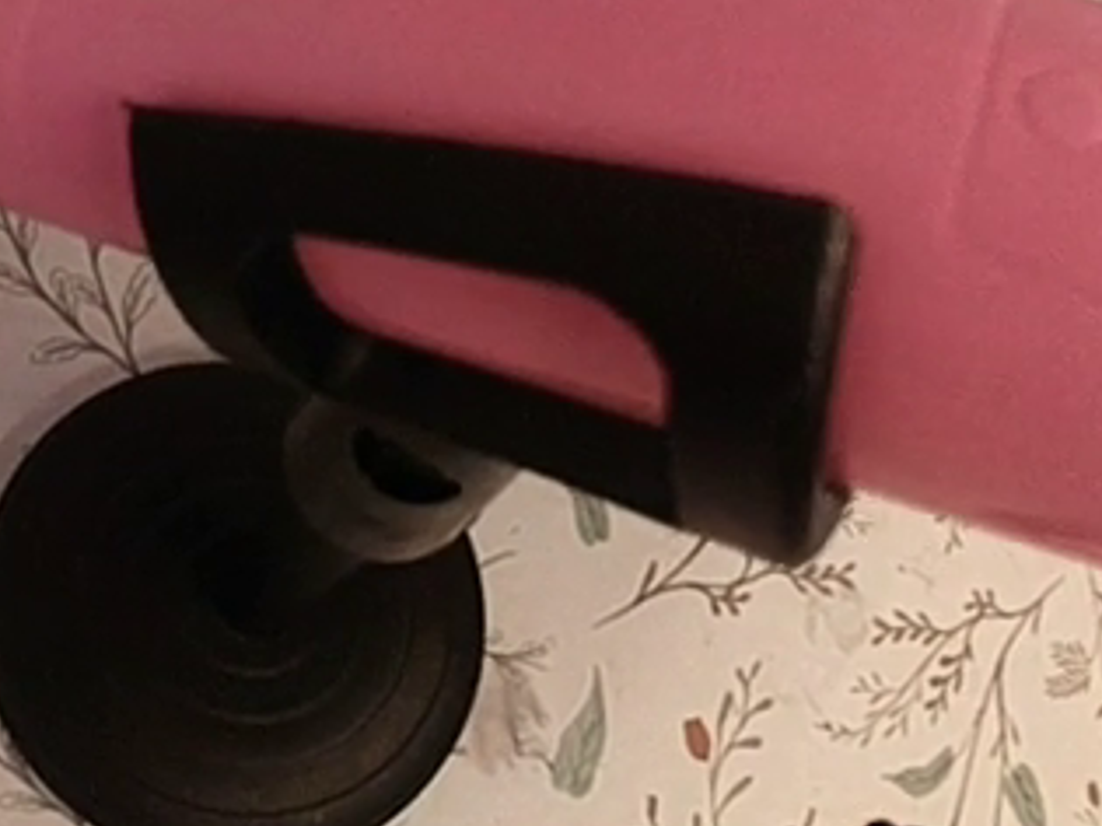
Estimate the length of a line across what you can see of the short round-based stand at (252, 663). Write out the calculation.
Physical size ≈ 11.0 cm
Edges: (15, 474), (414, 792)
Size in pixels = √((414 - 15)² + (792 - 474)²) = 510 px
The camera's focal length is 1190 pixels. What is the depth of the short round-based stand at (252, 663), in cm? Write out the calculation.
Distance = focal length · physical size / size in pixels = 1190 · 11.0 / 510 = 25.7 cm
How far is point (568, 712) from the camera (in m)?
0.273
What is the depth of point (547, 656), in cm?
27.7
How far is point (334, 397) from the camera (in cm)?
8.2
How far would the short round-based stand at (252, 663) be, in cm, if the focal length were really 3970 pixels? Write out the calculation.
Distance = focal length · physical size / size in pixels = 3970 · 11.0 / 510 = 85.6 cm
